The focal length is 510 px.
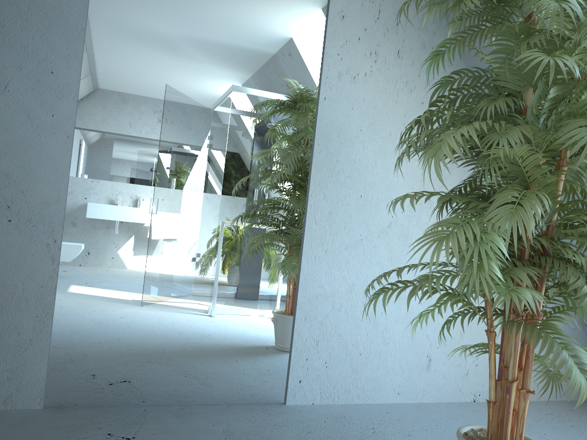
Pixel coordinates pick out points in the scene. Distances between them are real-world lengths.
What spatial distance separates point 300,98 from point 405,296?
1.18 m

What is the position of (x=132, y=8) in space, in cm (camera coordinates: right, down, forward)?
(-71, -94, 225)

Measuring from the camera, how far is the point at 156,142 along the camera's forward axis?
7.55 feet

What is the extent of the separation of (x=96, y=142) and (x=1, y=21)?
59cm

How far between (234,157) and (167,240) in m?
0.50

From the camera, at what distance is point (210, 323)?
240 cm

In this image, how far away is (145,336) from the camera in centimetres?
231

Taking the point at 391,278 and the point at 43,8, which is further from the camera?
the point at 391,278

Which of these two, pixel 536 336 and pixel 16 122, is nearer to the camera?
pixel 536 336

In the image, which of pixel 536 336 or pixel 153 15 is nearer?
pixel 536 336

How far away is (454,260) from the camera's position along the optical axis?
2.83 metres

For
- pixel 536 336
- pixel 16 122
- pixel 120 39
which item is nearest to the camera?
pixel 536 336

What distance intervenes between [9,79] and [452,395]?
8.84 feet

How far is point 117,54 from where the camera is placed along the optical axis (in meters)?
2.24

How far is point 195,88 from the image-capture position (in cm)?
235

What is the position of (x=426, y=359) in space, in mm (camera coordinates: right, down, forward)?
(727, 765, 2787)

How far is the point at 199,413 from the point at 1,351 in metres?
0.87

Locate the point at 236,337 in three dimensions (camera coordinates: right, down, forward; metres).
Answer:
(-0.27, 0.56, 2.45)

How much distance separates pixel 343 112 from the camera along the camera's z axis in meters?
2.58

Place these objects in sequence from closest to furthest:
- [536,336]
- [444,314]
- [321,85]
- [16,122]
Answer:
[536,336] < [16,122] < [321,85] < [444,314]

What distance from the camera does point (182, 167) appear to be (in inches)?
92.1

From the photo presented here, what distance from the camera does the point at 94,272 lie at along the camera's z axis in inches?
87.7

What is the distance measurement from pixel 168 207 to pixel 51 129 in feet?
1.91
